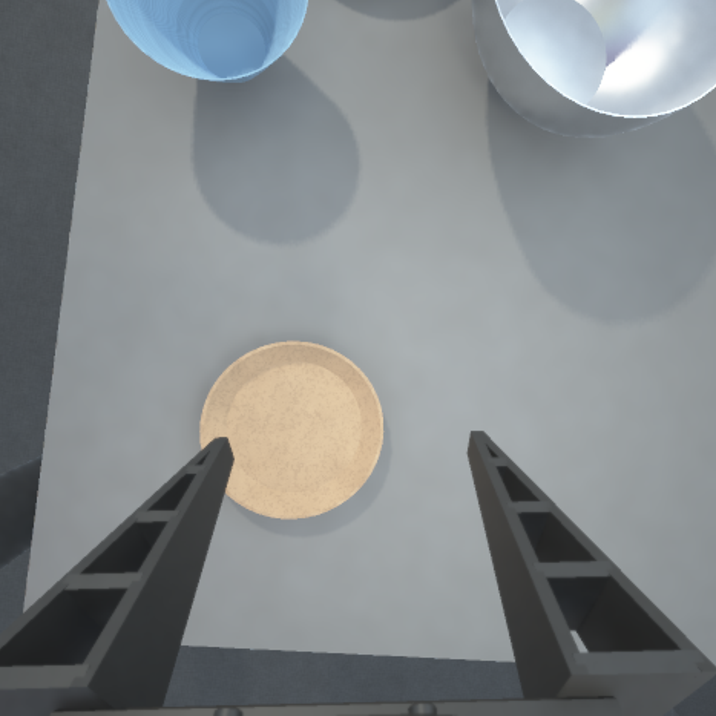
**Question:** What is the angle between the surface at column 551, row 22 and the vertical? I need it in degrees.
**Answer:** 90°

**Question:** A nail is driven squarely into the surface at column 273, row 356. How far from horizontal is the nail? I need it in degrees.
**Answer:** 54°

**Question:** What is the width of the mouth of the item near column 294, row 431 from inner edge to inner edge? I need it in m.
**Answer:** 0.14 meters

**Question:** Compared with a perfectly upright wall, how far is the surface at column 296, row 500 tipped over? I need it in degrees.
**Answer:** 54°

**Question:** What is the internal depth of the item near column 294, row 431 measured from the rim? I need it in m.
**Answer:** 0.01 meters

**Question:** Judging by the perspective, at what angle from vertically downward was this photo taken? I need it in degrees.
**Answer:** 7°

